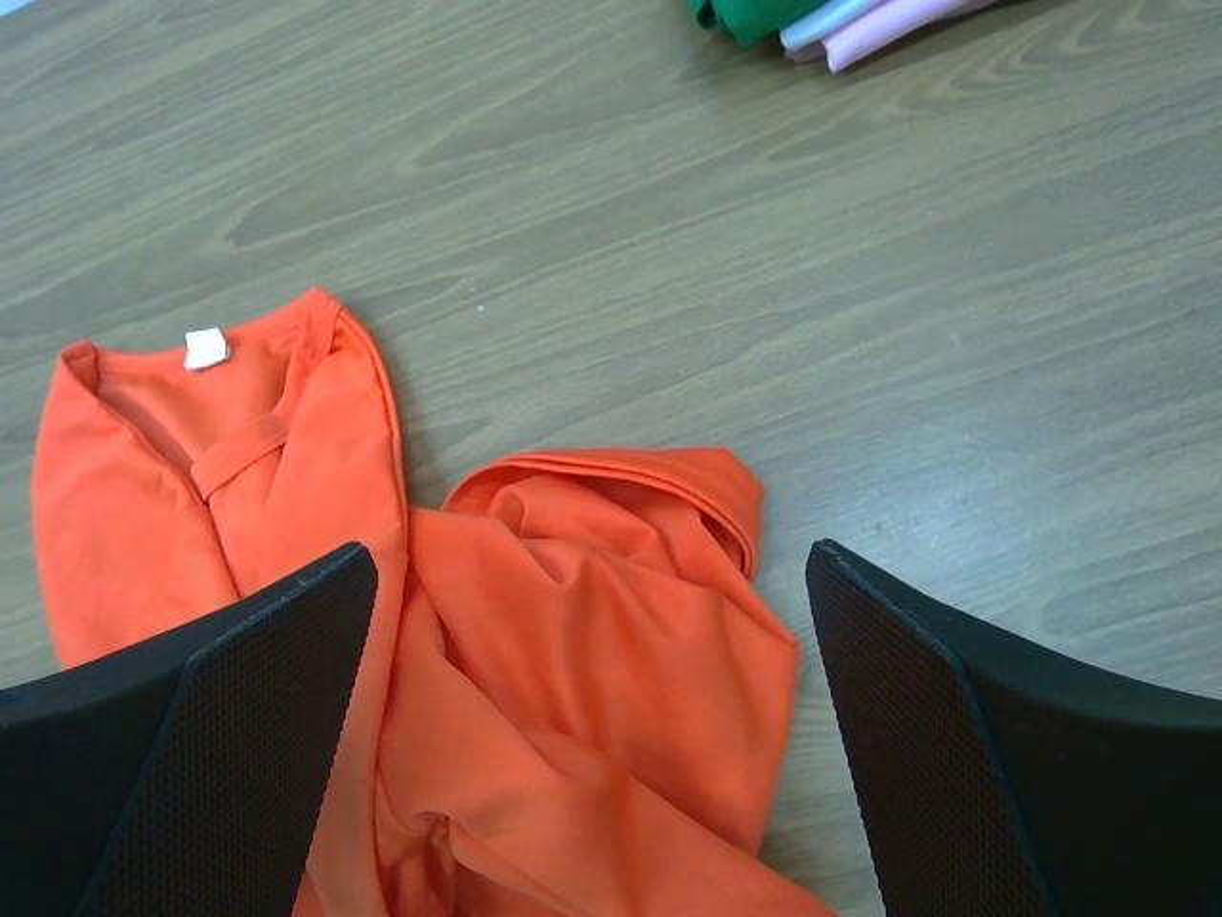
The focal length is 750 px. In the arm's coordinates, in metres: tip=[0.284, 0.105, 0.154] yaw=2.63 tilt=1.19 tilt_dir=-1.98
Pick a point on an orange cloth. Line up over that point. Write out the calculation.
Orange cloth: at (562, 746)
Going straight down, the gripper lands at: (676, 613)
Error right in the picture ≈ -0.030 m
Error up in the picture ≈ -0.038 m
Picture right, in the arm's axes = (cos(yaw), sin(yaw)) = (cos(2.63), sin(2.63)) = (-0.872, 0.490)
Picture up, in the arm's axes = (-sin(yaw), cos(yaw)) = (-0.490, -0.872)
Move = error right × picture right + error up × picture up = -0.030 × (-0.872, 0.490) + (-0.038) × (-0.490, -0.872) = (0.045, 0.018) m
New position = tip + move = (0.284, 0.105) + (0.045, 0.018) = (0.329, 0.123) m
Length of the move = √(0.045² + 0.018²) = 0.048 m
Lined up before the move (within 0.02 m)? 0.048 ≥ 0.02, so no
